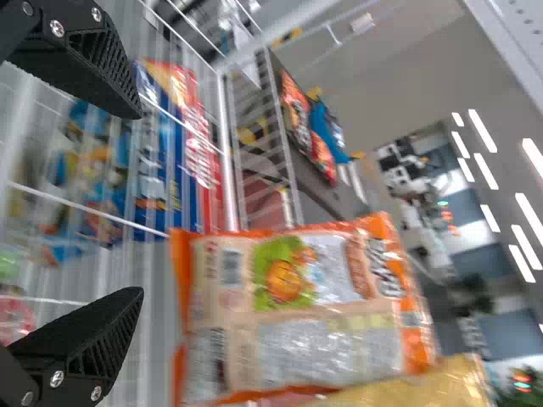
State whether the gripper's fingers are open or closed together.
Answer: The gripper's fingers are open.
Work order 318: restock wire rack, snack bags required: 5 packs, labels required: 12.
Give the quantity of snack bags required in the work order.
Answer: 5 packs
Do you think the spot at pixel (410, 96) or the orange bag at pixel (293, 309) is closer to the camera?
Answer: the orange bag at pixel (293, 309)
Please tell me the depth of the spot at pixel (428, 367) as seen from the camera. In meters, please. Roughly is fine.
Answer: 0.26 metres
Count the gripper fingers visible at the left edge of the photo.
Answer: There are two gripper fingers.
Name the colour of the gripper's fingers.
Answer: Black
